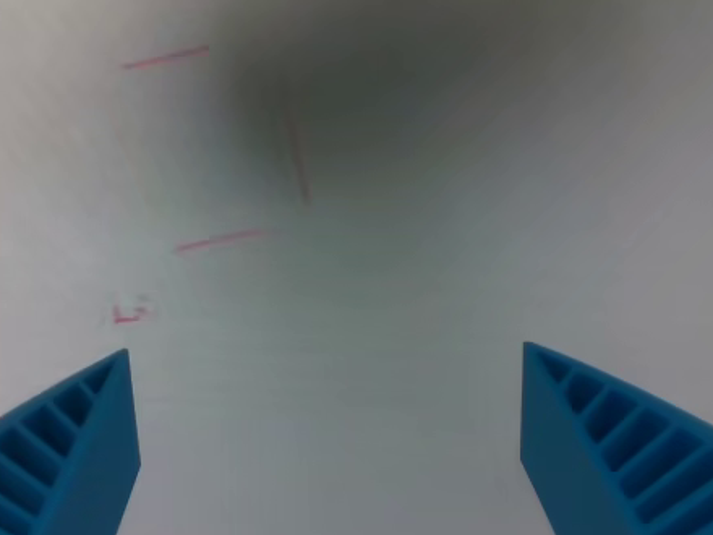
The small red scribble at pixel 132,312 appears at a camera distance of 36.9 centimetres.
From where the picture was taken, the spot at 482,375 is about 38.7 centimetres away.
In this image, the depth of the spot at 102,289 is roughly 36.6 centimetres.
